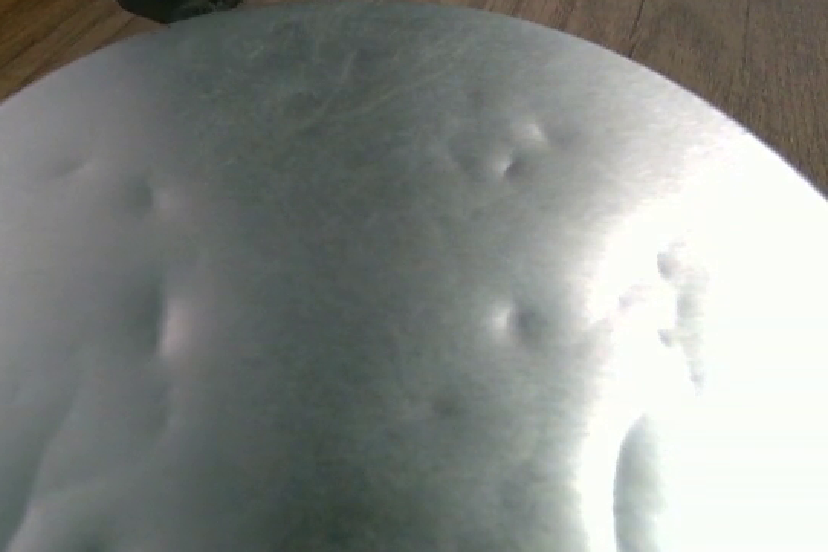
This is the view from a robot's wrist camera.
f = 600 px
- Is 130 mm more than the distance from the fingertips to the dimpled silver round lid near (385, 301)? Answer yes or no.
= yes
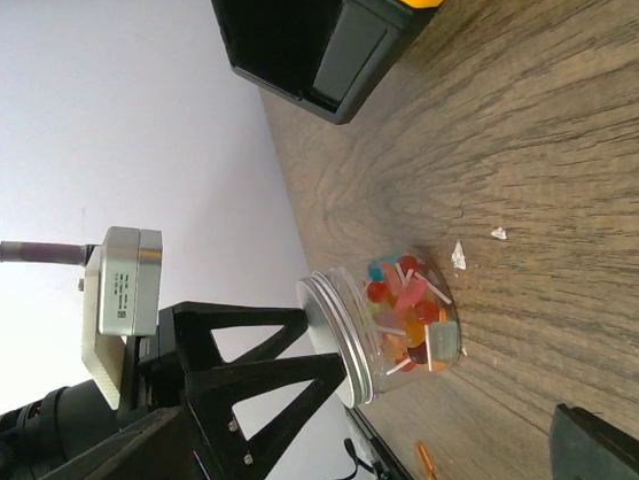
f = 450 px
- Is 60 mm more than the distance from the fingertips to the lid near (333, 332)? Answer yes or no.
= no
